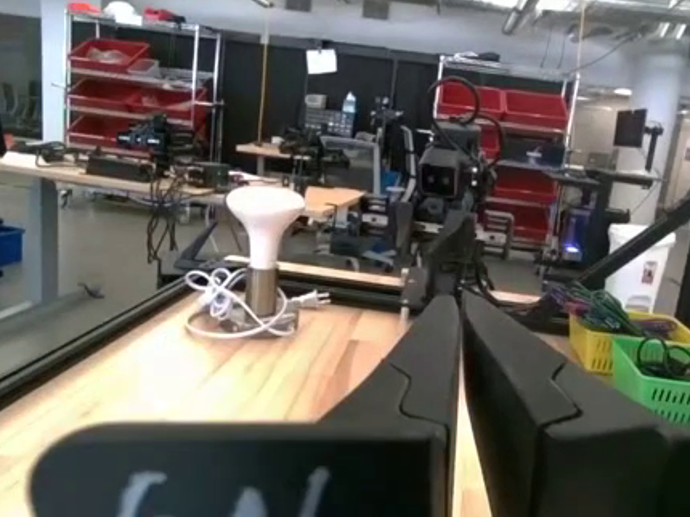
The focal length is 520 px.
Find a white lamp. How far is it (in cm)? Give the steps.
Location: (267, 206)
Edge pixels: (265, 187), (265, 315)
Size in pixels = 315 - 187 = 128 px
Actual size ≈ 16.1 cm
Depth = focal length × actual size / size in pixels = 520 × 16.1 / 128 = 65.4 cm
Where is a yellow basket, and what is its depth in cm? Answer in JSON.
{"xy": [591, 342], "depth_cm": 63.8}
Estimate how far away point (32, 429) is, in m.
0.409
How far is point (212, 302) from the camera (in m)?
0.636
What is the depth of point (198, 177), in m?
2.073
